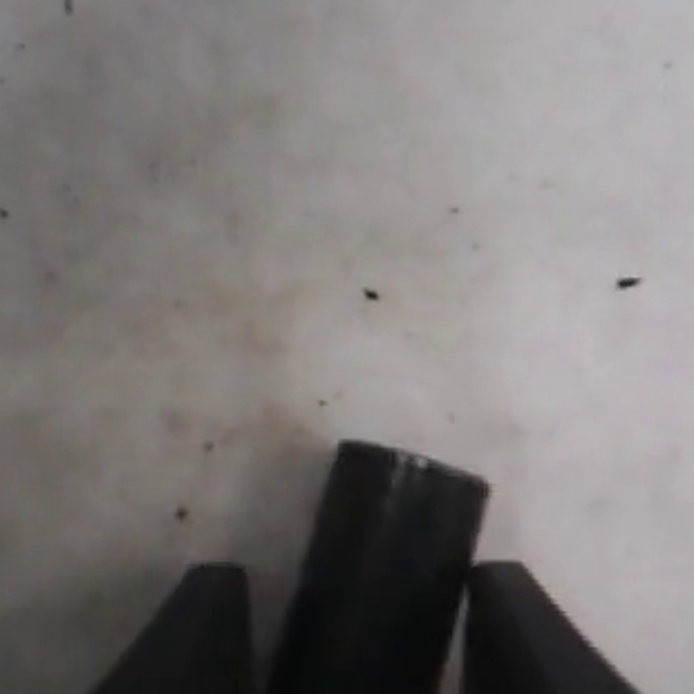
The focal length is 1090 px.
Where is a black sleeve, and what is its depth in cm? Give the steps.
Pixel: (379, 641)
Endpoints: (294, 596), (448, 643)
Span in pixels = √((448 − 294)² + (643 − 596)²) = 161 px
True span ≈ 1.7 cm
Depth = focal length × true span ÷ span in pixels = 1090 × 1.7 ÷ 161 = 11.5 cm
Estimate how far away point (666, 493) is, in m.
0.14
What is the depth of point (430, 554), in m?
0.11
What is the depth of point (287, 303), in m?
0.13
